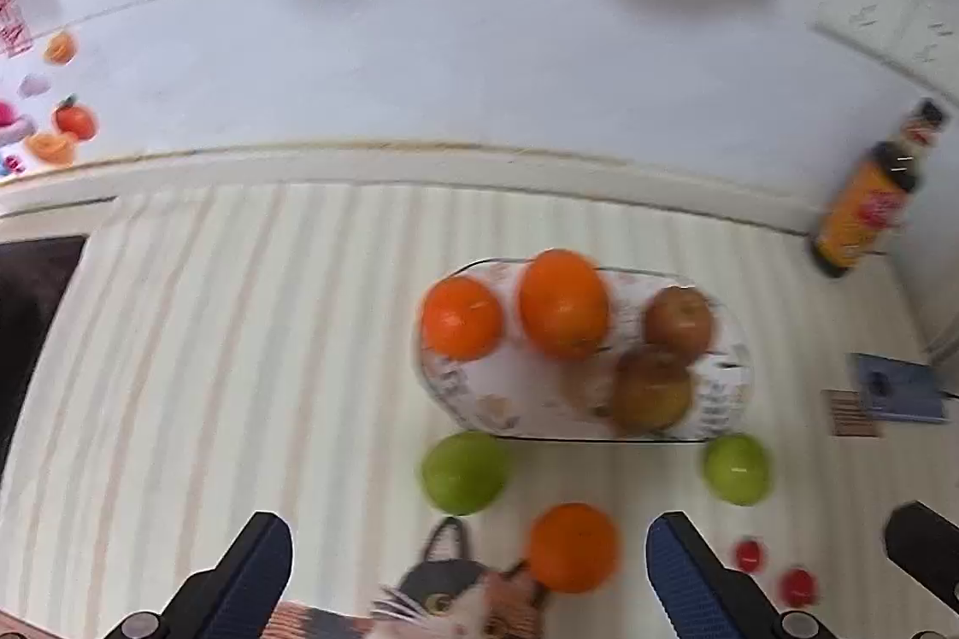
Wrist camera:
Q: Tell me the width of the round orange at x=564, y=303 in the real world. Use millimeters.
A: 65 mm.
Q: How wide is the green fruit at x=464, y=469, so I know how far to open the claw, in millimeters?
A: 58 mm.
